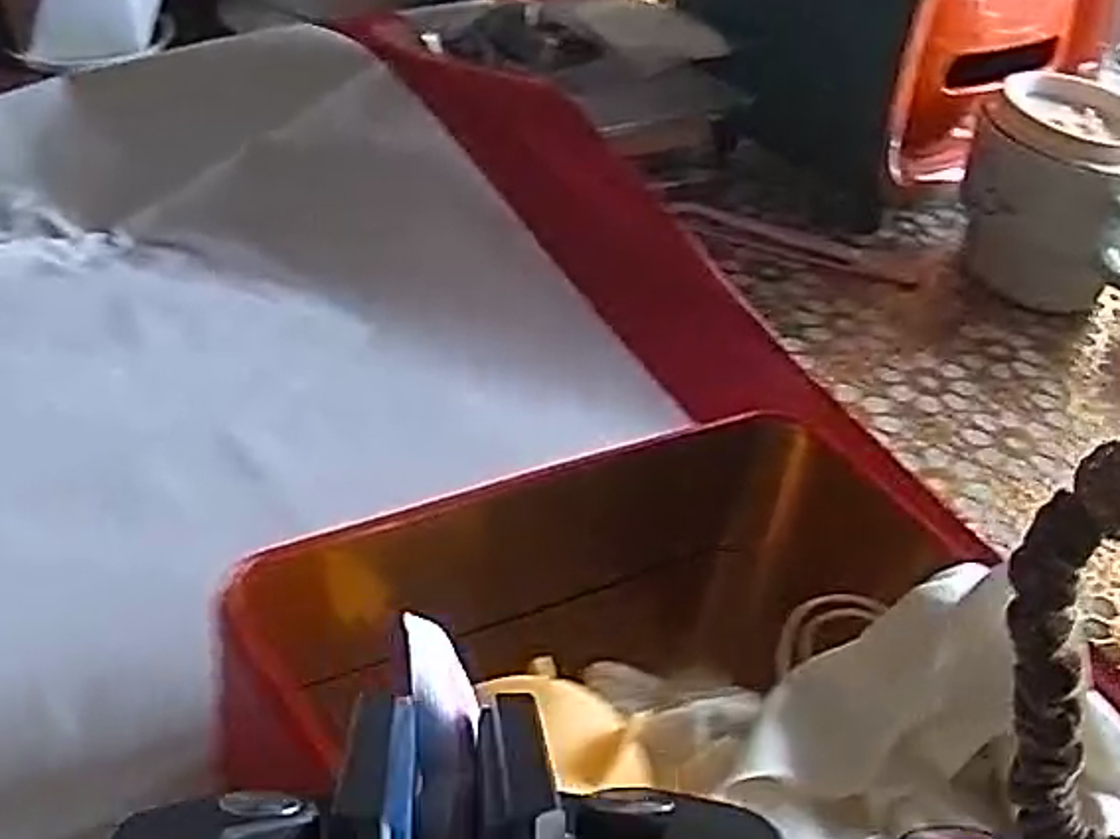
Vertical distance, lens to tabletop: 29.2 centimeters
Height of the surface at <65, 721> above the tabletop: 0.0 centimeters
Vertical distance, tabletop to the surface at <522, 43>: 6.0 centimeters
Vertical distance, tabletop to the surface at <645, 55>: 5.8 centimeters
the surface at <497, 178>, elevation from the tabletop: 4.0 centimeters
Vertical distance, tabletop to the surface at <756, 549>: 1.8 centimeters
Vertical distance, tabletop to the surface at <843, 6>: 9.9 centimeters
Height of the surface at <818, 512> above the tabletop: 3.9 centimeters
